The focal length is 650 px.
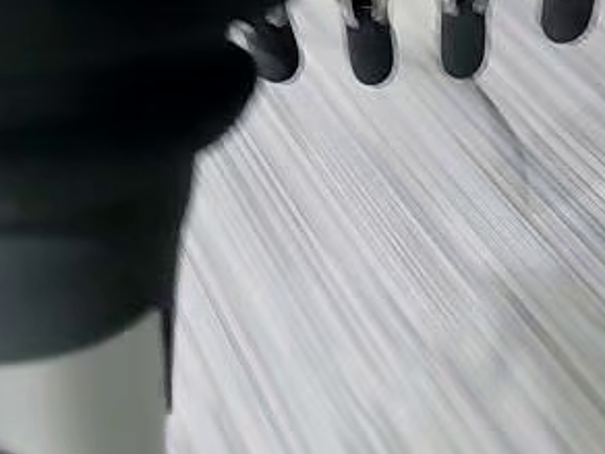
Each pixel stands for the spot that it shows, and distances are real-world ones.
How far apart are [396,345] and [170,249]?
0.528 meters

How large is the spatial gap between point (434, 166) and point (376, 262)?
0.106 metres

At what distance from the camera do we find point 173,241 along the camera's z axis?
77mm

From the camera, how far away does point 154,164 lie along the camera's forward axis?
0.221 ft

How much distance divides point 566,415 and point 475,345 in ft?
0.293

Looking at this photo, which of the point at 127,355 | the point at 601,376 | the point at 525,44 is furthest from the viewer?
the point at 525,44

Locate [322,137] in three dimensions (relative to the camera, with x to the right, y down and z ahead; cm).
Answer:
(2.1, -9.3, 67.8)

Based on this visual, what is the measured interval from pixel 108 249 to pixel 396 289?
541mm

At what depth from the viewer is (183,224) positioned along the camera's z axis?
0.079 m

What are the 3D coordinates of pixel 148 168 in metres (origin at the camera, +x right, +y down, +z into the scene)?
(-0.015, -0.006, 0.067)

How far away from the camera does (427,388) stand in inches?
22.26

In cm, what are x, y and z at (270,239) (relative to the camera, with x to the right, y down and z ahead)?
(-3.0, 1.2, 67.1)

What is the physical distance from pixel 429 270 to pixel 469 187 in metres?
0.085

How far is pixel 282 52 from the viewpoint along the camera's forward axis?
0.742 feet

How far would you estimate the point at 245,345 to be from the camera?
2.140 ft

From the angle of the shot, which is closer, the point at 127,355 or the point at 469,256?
the point at 127,355

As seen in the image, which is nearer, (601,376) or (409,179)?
(601,376)

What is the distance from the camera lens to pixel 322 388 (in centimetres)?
60.6

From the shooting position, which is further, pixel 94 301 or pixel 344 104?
pixel 344 104

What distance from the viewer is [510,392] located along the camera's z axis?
536mm

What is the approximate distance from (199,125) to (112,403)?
0.112 feet

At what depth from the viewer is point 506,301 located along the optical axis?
553 mm

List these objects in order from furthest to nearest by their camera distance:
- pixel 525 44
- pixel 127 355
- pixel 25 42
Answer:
1. pixel 525 44
2. pixel 127 355
3. pixel 25 42
